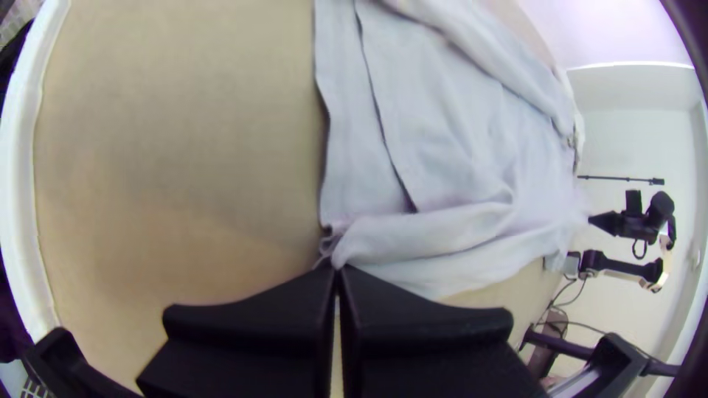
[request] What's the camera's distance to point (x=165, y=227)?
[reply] 8.6 centimeters
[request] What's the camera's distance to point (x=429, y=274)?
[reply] 15.0 centimeters
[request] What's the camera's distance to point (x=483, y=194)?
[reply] 17.4 centimeters
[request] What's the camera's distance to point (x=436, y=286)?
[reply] 15.6 centimeters
